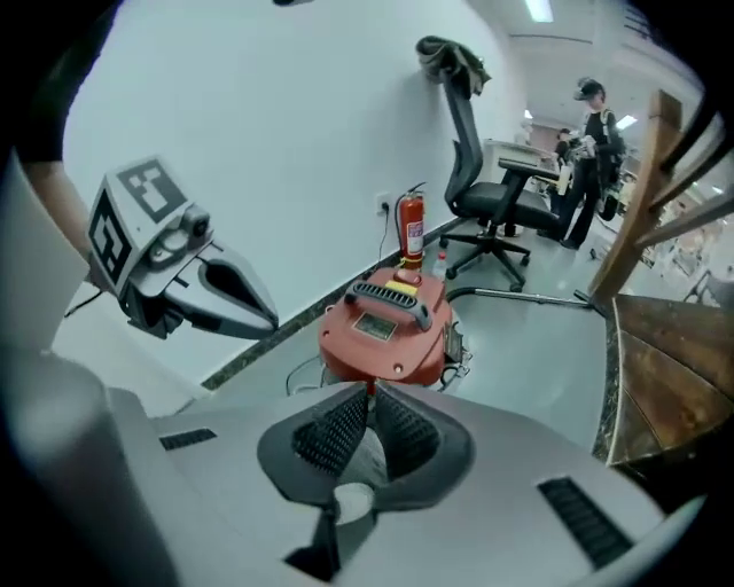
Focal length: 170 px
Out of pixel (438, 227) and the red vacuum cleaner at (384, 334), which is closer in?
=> The red vacuum cleaner at (384, 334), it seems.
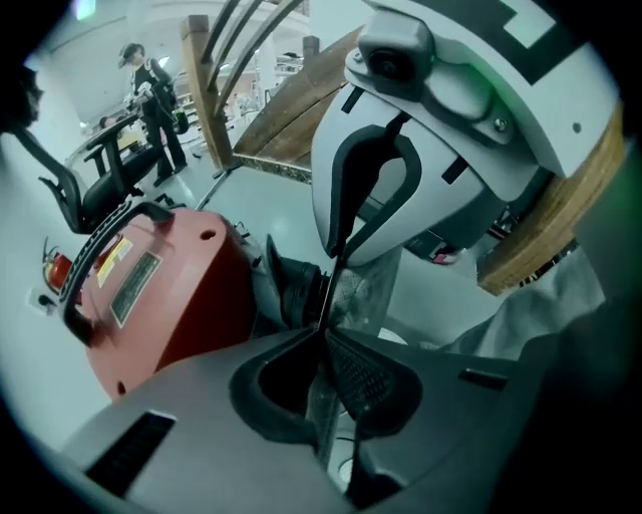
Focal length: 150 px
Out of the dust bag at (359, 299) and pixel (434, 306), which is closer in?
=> The dust bag at (359, 299), it seems.
